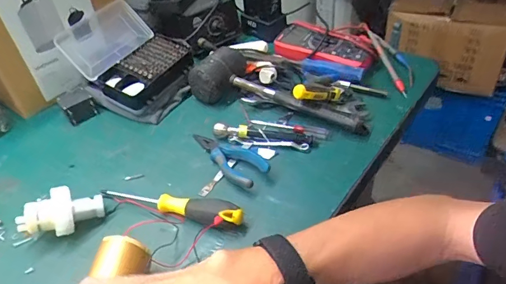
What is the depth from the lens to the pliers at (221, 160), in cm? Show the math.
Edge pixels: (200, 135), (247, 189)
Real size across the line of sight: about 10.2 cm
Size in pixels = sqrt((247 - 200)^2 + (189 - 135)^2) = 72 px
Focal length: about 400 px
Depth = focal length * real size / size in pixels = 400 * 10.2 / 72 = 56.7 cm
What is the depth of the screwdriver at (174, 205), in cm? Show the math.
Edge pixels: (101, 192), (241, 208)
Real size across the line of sight: about 18.7 cm
Size in pixels = sqrt((241 - 101)^2 + (208 - 192)^2) = 141 px
Depth = focal length * real size / size in pixels = 400 * 18.7 / 141 = 53.0 cm
